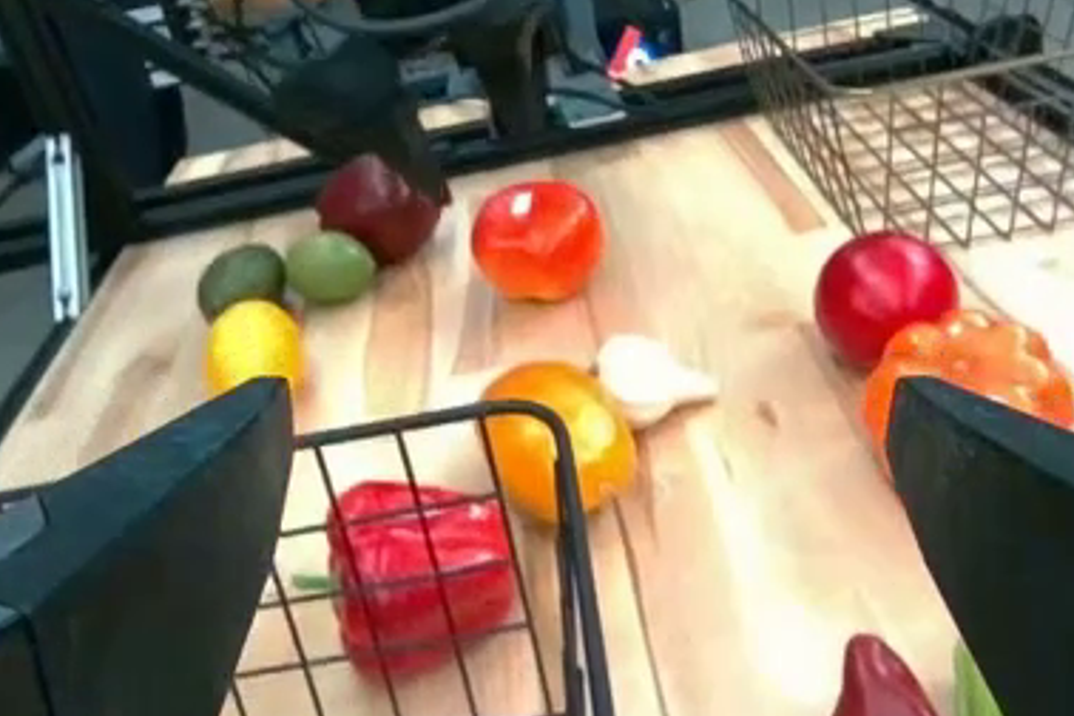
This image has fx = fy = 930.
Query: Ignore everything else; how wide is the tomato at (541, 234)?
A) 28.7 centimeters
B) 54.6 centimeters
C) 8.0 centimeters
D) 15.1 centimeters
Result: C) 8.0 centimeters
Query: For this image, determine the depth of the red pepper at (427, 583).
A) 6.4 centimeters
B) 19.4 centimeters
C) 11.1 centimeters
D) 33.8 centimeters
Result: D) 33.8 centimeters
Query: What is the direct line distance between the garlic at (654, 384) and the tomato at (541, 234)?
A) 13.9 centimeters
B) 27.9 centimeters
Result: A) 13.9 centimeters
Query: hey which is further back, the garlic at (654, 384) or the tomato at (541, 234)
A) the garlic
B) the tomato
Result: B) the tomato
